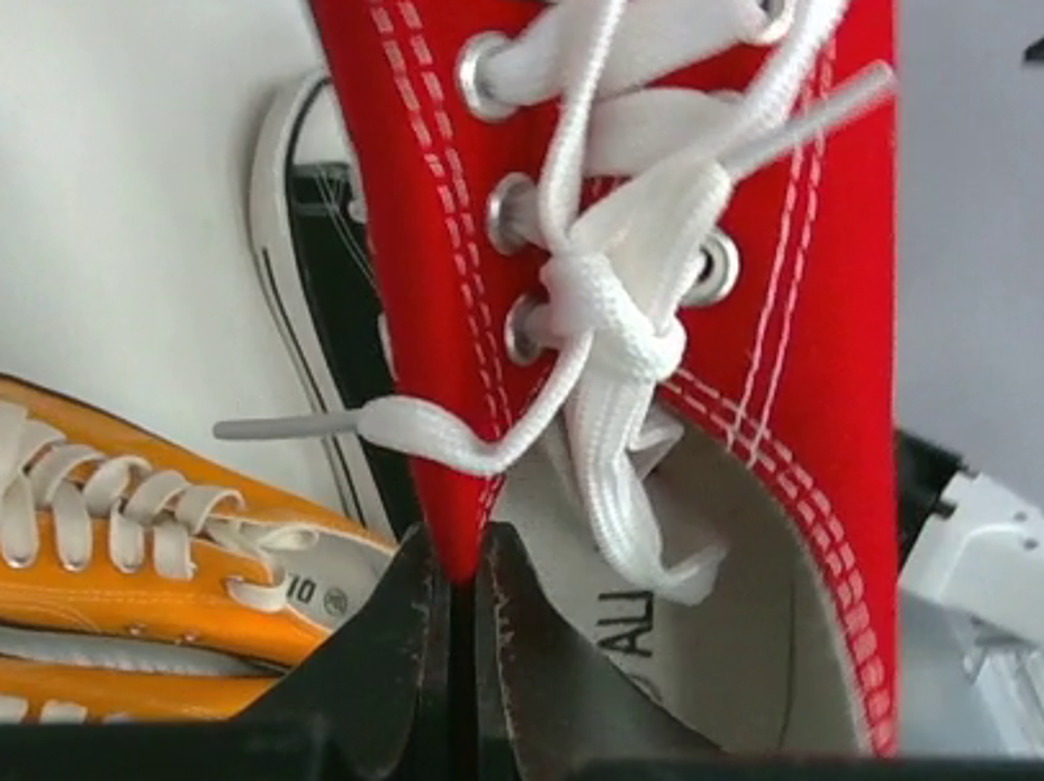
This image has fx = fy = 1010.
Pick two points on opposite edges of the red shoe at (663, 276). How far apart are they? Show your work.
Actual size ≈ 6.2 cm
Endpoints: (378, 278), (889, 276)
Apparent size = √((889 - 378)² + (278 - 276)²) = 511 px
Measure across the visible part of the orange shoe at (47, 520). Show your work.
Actual size ≈ 7.8 cm
Endpoints: (21, 627), (78, 401)
Apparent size = √((78 - 21)² + (627 - 401)²) = 233 px
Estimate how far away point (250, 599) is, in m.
0.337
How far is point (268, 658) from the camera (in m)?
0.370
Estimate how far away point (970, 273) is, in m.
0.762
